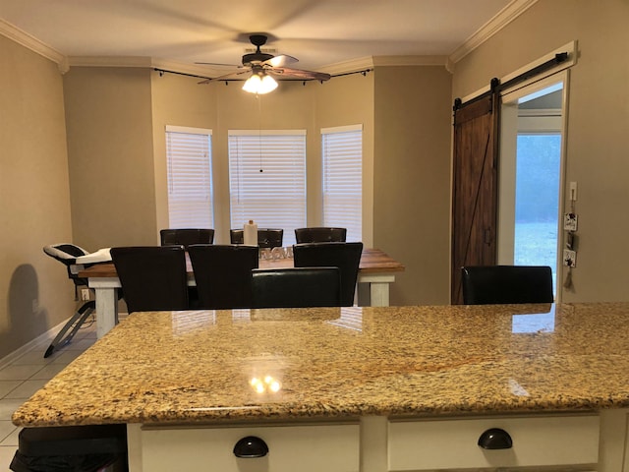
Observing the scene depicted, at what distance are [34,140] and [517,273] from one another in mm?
3965

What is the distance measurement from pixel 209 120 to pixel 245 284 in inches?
115

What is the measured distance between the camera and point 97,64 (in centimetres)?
451

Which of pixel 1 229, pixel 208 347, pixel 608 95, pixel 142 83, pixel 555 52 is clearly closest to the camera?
pixel 208 347

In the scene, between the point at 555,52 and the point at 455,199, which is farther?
the point at 455,199

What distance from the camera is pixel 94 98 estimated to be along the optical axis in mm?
4543

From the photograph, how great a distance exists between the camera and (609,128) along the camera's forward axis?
92.8 inches

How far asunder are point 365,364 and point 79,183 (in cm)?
430

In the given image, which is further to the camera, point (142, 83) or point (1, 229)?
point (142, 83)

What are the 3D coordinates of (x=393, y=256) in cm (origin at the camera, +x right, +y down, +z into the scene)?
(82, 21, 482)

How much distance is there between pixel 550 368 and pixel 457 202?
3.57 meters

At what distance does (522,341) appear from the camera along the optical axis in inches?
53.7

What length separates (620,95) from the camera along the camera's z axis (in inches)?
89.5

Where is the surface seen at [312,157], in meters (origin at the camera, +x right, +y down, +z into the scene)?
(-0.03, -0.88, 5.25)

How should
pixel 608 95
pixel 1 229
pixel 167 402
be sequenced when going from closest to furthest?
pixel 167 402 → pixel 608 95 → pixel 1 229

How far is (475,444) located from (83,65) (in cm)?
480

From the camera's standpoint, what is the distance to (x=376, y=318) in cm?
168

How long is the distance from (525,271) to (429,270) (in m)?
2.81

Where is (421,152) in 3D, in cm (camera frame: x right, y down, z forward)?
(108, -84, 472)

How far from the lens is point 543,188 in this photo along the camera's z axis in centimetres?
497

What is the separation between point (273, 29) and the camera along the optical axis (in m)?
3.77

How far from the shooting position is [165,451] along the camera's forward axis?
1012mm

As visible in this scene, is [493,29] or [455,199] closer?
[493,29]
